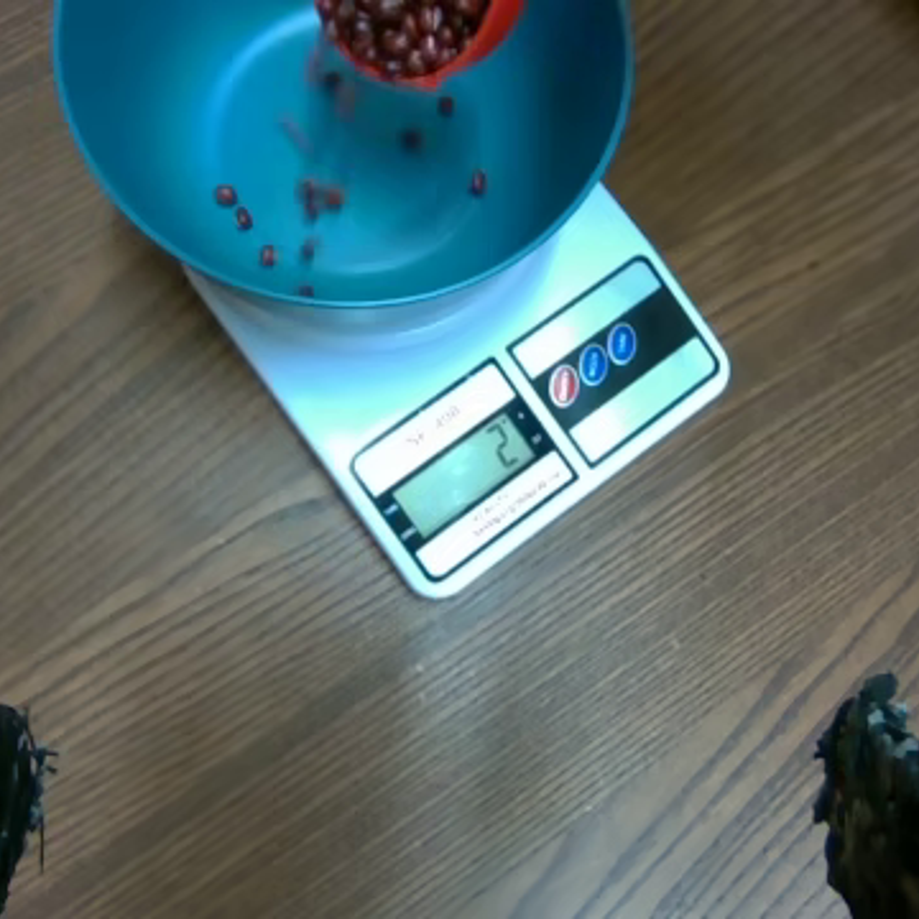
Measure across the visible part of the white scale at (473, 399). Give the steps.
True span ≈ 15.1 cm
Edges: (309, 442), (627, 215)
Apparent span = sqrt((627 - 309)^2 + (442 - 215)^2) = 391 px
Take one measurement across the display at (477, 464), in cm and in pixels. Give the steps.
True span ≈ 5.3 cm
Edges: (406, 516), (522, 432)
Apparent span = sqrt((522 - 406)^2 + (516 - 432)^2) = 143 px
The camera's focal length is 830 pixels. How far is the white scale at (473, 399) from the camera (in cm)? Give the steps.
Distance from the camera = focal length * true span / apparent span = 830 * 15.1 / 391 = 32.1 cm
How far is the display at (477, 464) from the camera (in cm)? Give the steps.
Distance from the camera = focal length * true span / apparent span = 830 * 5.3 / 143 = 30.8 cm
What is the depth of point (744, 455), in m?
0.333
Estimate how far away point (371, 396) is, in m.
0.301
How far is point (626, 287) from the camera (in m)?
0.319
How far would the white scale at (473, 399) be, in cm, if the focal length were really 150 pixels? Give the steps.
Distance from the camera = focal length * true span / apparent span = 150 * 15.1 / 391 = 5.8 cm
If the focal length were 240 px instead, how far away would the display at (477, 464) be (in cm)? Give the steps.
Distance from the camera = focal length * true span / apparent span = 240 * 5.3 / 143 = 8.9 cm
